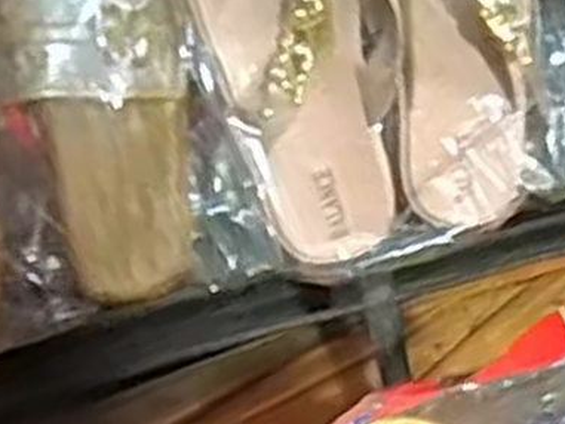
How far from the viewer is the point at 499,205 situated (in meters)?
0.627

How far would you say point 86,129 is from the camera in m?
0.601

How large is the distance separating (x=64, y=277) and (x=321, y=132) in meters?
0.154

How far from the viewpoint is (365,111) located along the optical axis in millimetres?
611

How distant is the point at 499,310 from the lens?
1.002 meters

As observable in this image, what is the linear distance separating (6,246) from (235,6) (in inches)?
6.82

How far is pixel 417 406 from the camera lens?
0.647m

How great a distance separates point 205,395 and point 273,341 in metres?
0.073

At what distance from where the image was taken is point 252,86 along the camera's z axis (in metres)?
0.599

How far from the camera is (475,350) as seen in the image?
1001 mm

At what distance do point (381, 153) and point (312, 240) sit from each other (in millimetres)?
59

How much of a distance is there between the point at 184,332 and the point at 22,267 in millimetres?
399

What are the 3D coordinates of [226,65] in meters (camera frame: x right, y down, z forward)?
(-0.029, -0.075, 0.598)

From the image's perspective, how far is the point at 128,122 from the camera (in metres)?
0.606

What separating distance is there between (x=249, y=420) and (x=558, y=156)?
0.464 metres

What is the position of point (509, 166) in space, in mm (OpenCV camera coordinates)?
(121, -24, 618)

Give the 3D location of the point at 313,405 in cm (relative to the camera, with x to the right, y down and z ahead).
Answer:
(2.7, 16.5, 101.2)

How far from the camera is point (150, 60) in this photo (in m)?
0.576
